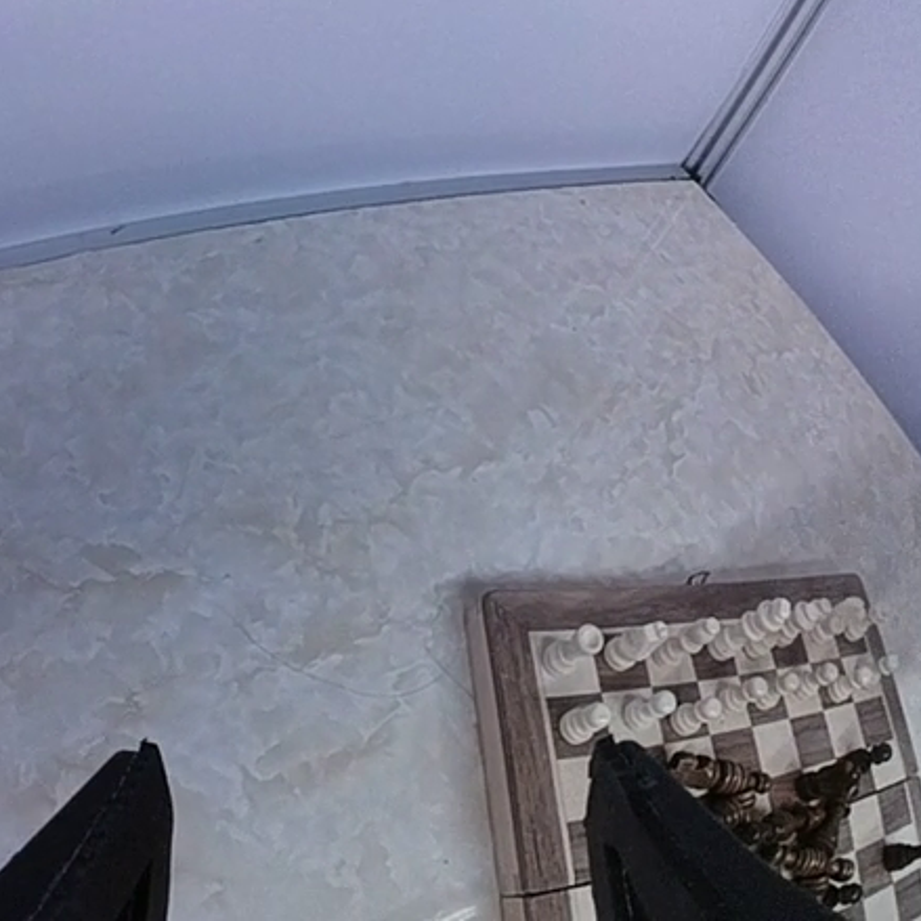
1. What left/right and up/down correction puts the dark pawn at (898,857) dead ahead of the jaws? Roughly is fine. Write numbers in words.
Right: two hundred ninety-six millimetres, down: two hundred fifty-nine millimetres.
2. Along the gripper's axis, how far is the board at (536,768) ahead of the jaws? Roughly is fine. Write numbers in words.
One hundred thirty-five millimetres.
3. Give the lateral move that would center the gripper on the board at (536,768). Roughly is fine. Write numbers in words.
Right: seventy-three millimetres.
4. how far in front of the tool tip is the dark pawn at (898,857), along the approach
Roughly is fine. Write numbers in words.
Eighty-seven millimetres.
